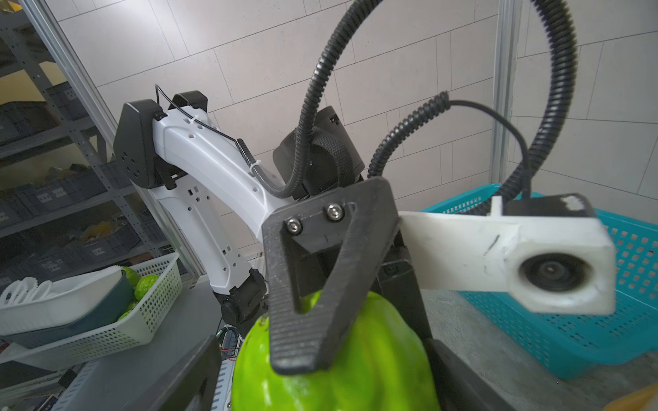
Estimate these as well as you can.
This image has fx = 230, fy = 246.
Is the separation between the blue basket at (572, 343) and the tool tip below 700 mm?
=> yes
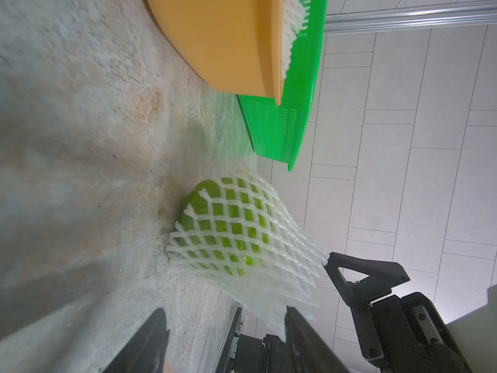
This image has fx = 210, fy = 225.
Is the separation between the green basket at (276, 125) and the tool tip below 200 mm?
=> no
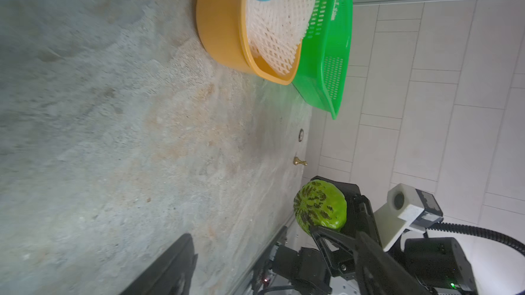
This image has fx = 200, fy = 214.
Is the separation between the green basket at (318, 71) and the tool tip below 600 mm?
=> yes
